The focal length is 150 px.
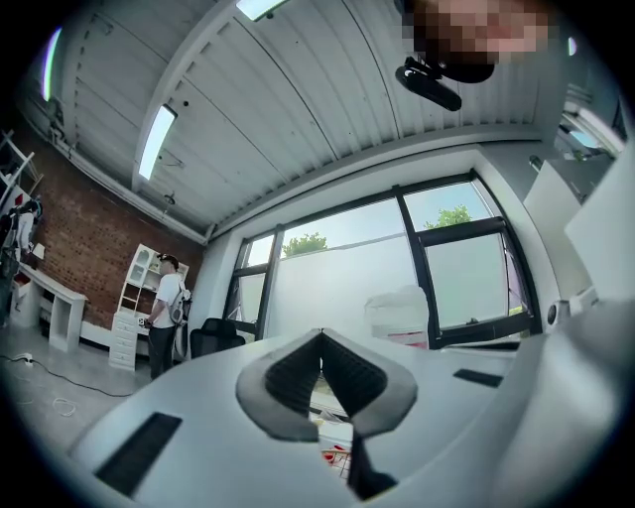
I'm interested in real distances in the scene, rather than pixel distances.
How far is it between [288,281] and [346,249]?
2.450 ft

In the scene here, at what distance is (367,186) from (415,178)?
49.2 cm

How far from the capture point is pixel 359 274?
129.8 cm

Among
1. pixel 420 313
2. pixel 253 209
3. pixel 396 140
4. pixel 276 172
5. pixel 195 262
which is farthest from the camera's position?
pixel 195 262

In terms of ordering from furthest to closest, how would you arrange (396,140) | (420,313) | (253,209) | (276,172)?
(253,209), (276,172), (396,140), (420,313)

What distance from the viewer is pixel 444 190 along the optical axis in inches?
45.25

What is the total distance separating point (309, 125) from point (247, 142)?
0.654m

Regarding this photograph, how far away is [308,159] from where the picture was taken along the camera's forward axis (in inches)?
56.74

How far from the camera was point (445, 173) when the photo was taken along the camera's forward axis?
1.105 metres

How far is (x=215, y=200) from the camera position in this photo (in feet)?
6.584

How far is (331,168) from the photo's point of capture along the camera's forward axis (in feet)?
4.661

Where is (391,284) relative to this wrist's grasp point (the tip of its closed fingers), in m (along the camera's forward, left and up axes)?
(1.020, -0.593, -0.185)

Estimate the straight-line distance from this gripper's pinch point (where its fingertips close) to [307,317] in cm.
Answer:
139.8

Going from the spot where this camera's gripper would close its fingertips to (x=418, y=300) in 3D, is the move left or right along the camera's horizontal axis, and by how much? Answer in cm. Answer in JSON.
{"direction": "right", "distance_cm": 37.4}

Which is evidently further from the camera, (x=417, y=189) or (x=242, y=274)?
(x=242, y=274)

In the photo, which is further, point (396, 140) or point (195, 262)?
point (195, 262)

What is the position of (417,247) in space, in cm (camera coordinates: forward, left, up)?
(103.3, -77.3, 5.7)

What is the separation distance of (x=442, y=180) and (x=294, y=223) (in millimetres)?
1799

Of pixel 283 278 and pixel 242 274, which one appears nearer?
pixel 283 278

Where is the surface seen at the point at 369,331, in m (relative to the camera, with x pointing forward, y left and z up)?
(0.543, -0.209, -0.309)

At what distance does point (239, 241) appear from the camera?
237.8 cm

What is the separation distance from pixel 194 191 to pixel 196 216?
0.718 metres

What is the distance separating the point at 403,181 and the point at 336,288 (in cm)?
125.4

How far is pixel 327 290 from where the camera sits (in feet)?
4.569

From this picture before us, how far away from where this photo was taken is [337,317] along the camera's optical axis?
1248mm

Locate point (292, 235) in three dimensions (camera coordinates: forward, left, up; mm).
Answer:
(1938, 328, 253)

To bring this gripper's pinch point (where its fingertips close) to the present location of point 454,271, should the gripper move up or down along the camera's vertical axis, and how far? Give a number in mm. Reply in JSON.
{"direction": "down", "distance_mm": 74}
